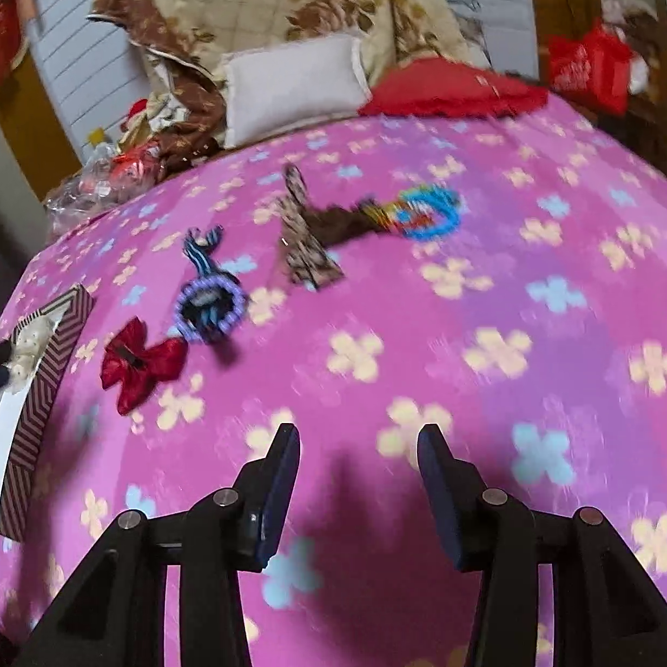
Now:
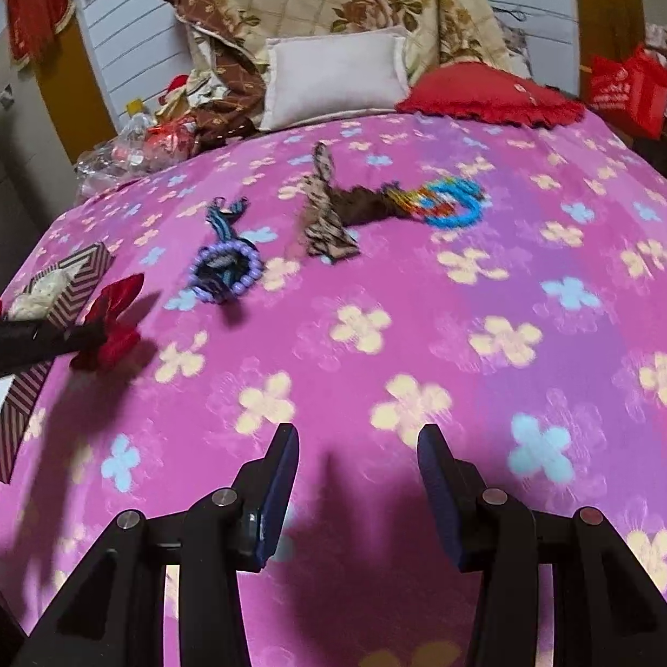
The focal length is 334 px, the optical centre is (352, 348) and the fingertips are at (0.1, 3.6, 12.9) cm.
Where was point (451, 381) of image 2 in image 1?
[450, 400]
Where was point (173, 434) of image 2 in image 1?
[187, 482]
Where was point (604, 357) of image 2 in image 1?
[594, 357]
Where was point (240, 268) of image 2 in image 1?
[224, 304]
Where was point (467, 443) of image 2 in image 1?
[470, 455]
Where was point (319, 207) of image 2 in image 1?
[297, 231]
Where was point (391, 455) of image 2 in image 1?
[398, 476]
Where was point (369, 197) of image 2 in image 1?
[346, 218]
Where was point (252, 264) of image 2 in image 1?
[236, 300]
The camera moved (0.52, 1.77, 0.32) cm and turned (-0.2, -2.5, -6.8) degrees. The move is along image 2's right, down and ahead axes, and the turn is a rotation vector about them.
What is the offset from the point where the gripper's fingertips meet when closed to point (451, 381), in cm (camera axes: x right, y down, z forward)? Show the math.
In image 1: (450, 400)
Lens distortion: small
Without the rotation = (450, 400) rotated by (0.2, 2.5, 6.8) degrees = (459, 412)
Shift in y = 412 − 381 = 31 px
Pixels from centre = 412 − 348 = 64 px
Depth = (focal length × move down − pixels from centre × move ahead) / shift = (334 × 1.77 − 64 × 0.32) / 31 = (591.18 − 20.48) / 31 = 570.7 / 31 = 18.4 cm
Right of the camera ≈ 5.6 cm
Down from the camera ≈ 1.9 cm
From the fingertips = (right, down, depth) − fingertips = (5.6, 1.9, 18.4) − (0.1, 3.6, 12.9) = (5.5, -1.7, 5.5) cm
Would the fingertips close on that exact spot? no
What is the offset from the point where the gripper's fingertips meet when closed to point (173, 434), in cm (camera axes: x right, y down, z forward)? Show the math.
In image 1: (187, 482)
Lens distortion: too large to triangulate
Estimated depth ≈ 18.3 cm
Right of the camera ≈ -11.2 cm
Down from the camera ≈ 5.4 cm
From the fingertips = (right, down, depth) − fingertips = (-11.2, 5.4, 18.3) − (0.1, 3.6, 12.9) = (-11.3, 1.8, 5.4) cm
Would the fingertips close on that exact spot? no
